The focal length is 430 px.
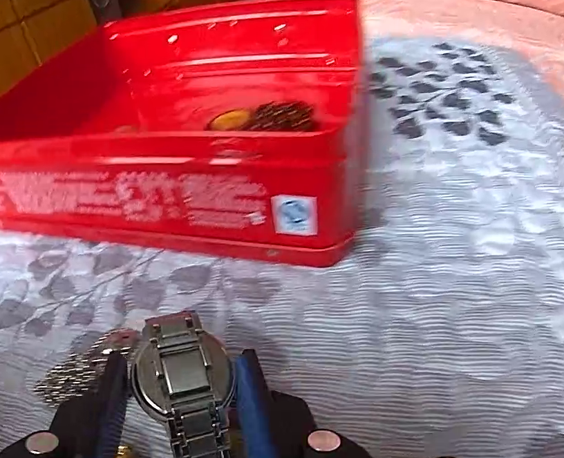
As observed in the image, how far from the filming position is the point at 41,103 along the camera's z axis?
0.288 m

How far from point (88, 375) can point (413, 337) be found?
0.125 m

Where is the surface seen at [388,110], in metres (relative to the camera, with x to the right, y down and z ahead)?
(0.078, -0.083, 0.291)

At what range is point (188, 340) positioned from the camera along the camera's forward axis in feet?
0.358

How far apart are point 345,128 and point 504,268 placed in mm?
101

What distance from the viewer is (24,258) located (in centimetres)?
21.1

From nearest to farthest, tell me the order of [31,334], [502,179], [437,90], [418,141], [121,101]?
[31,334], [502,179], [418,141], [437,90], [121,101]

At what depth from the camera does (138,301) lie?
183 millimetres

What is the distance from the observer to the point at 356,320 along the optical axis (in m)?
0.167

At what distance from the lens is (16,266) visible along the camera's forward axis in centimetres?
20.7

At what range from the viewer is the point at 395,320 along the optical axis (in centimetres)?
16.5

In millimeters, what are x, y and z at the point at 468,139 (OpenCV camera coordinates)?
(125, -58, 257)

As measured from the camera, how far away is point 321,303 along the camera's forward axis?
0.174m

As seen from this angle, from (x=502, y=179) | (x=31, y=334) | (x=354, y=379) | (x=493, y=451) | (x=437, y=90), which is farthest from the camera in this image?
(x=437, y=90)

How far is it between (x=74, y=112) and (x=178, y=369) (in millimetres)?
304

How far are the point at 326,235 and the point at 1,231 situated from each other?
8.24 inches

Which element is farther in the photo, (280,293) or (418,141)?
(418,141)

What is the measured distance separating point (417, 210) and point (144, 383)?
160 mm

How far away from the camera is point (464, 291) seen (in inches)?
6.75

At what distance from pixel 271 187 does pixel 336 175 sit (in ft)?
0.086

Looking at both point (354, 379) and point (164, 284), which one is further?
point (164, 284)

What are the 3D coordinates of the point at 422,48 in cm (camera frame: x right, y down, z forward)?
(14.8, -17.7, 38.4)

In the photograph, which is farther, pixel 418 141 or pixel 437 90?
pixel 437 90
